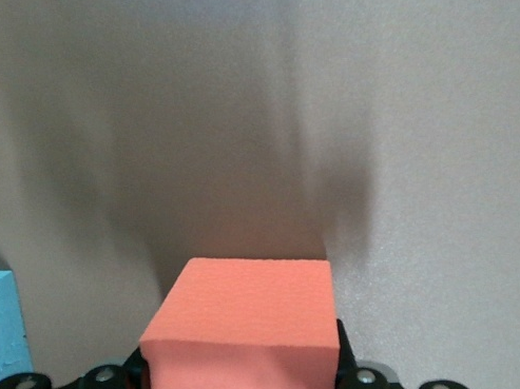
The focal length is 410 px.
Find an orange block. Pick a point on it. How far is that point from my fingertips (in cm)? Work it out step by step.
Where the fingertips would meet: at (250, 351), depth: about 16.4 cm
Orange block: at (238, 345), depth: about 11.9 cm
Forward = object depth - fingertip depth = 11.9 - 16.4 = -4.5 cm
Right of the fingertips: about -0.1 cm
Down from the fingertips: about -1.9 cm
Total distance = sqrt(forward^2 + right^2 + down^2) = sqrt((-4.5)^2 + (-0.1)^2 + (-1.9)^2) = 4.9 cm
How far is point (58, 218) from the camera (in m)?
0.17
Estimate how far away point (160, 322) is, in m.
0.13
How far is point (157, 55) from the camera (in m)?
0.16
